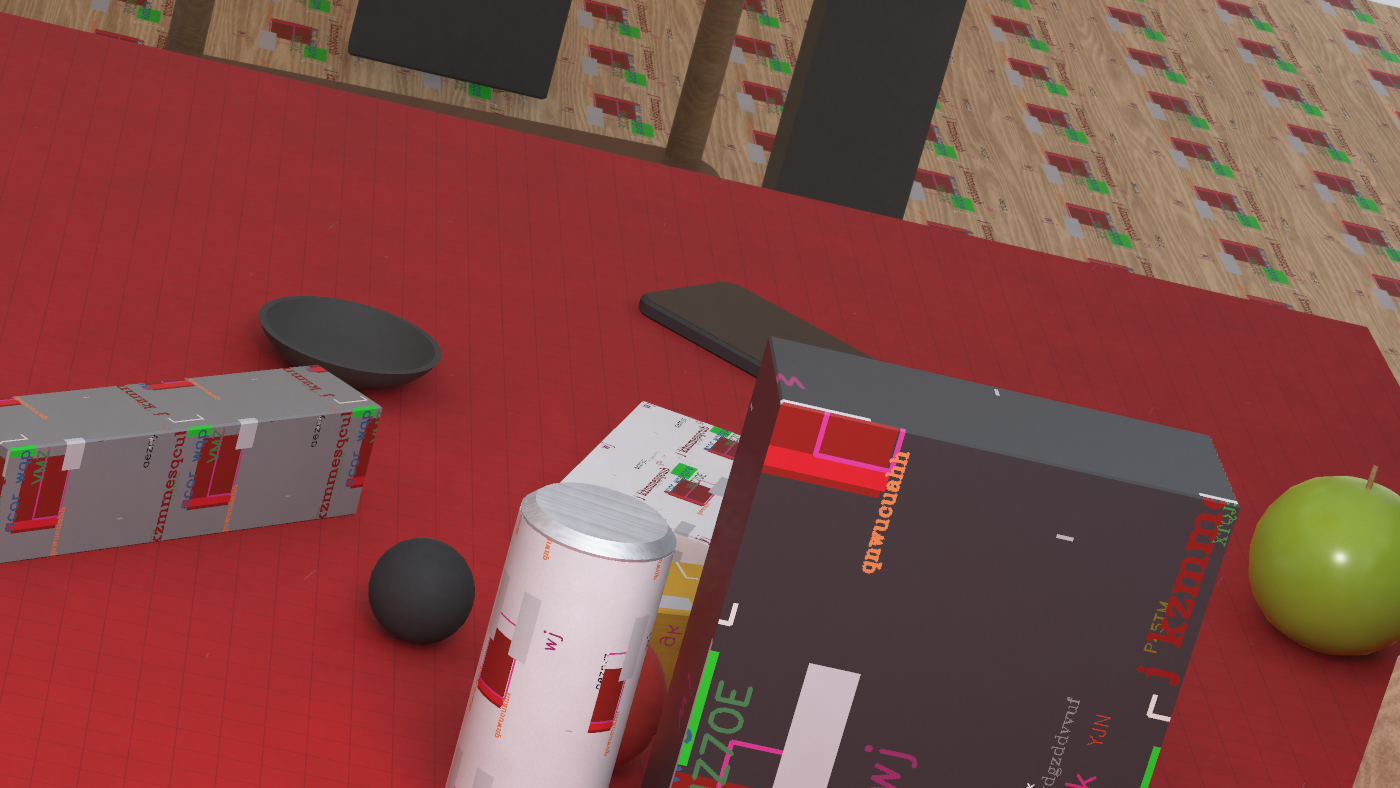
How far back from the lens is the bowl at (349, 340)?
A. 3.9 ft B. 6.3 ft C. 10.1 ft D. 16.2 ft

B

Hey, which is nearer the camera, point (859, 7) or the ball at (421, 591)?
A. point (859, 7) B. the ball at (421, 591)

B

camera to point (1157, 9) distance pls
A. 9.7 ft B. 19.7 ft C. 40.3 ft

B

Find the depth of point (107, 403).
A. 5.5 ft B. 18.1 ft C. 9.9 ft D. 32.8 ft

A

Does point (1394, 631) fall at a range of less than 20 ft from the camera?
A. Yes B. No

A

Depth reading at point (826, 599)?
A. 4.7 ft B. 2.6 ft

A

